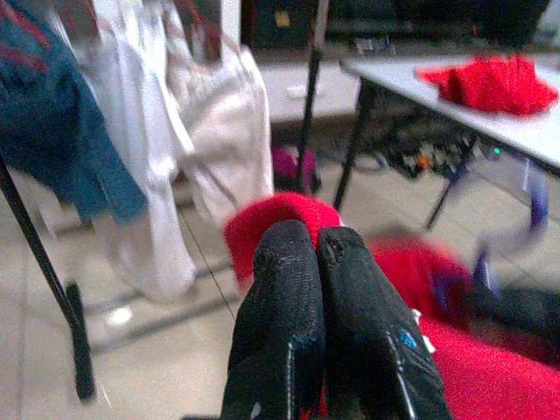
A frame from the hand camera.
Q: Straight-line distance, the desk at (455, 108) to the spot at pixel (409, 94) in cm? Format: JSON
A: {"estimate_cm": 9.8}
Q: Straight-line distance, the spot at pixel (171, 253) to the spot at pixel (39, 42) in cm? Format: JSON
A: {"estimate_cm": 45.4}
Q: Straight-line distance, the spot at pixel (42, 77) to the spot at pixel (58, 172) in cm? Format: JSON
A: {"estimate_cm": 19.0}
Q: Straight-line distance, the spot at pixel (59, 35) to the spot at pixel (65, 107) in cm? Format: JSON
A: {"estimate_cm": 14.2}
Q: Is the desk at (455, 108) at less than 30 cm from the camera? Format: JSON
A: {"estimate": false}
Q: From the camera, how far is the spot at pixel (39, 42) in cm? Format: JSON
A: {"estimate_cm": 55.6}
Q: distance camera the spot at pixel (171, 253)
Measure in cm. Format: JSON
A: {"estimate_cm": 79.7}
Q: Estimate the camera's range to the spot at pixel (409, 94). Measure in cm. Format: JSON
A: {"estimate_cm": 75.3}
